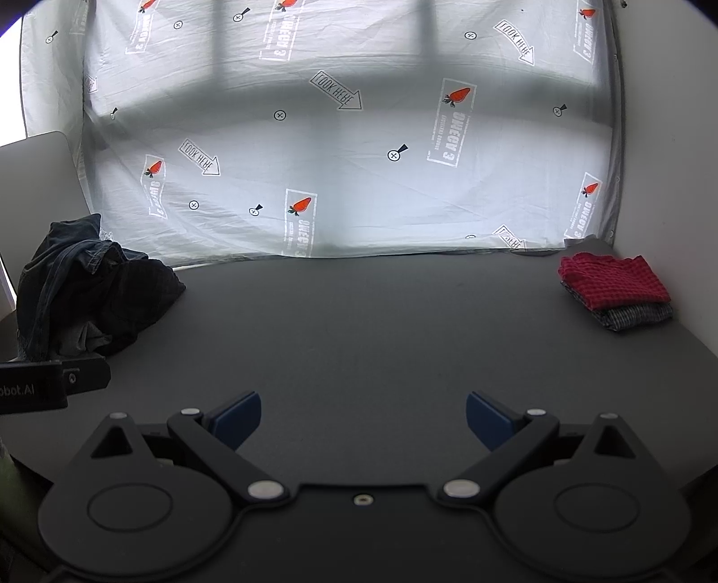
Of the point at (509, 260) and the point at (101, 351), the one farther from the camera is the point at (509, 260).
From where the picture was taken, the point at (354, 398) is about 44.7 centimeters away.
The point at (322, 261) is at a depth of 86.3 centimeters.
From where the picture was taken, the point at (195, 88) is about 64.1 centimeters away.
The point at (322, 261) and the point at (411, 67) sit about 54.4 centimeters from each other.
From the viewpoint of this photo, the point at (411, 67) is 62.0 centimeters away.
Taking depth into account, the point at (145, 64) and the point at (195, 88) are 22.0 centimeters apart.
